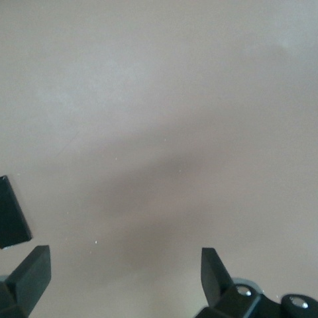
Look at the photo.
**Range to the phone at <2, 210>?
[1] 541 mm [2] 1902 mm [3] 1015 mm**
1

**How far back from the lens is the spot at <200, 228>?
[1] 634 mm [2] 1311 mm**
1

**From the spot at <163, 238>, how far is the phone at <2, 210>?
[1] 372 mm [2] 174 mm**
1

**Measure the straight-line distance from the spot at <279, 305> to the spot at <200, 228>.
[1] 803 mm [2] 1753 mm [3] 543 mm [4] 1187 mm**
3

